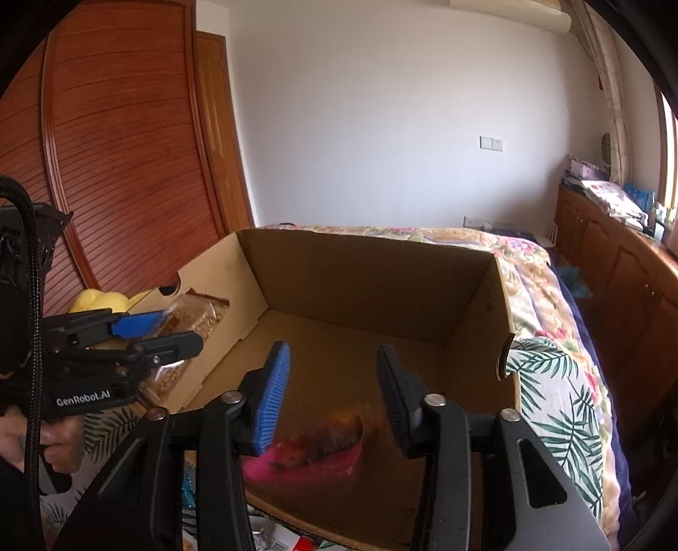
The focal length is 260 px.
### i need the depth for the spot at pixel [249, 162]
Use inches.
77.1

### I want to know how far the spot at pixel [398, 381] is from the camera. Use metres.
0.085

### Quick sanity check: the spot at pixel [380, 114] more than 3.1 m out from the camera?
no

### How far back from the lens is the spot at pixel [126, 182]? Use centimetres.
63.9

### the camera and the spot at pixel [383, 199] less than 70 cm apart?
no

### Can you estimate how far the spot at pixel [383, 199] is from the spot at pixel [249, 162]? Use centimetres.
114.7

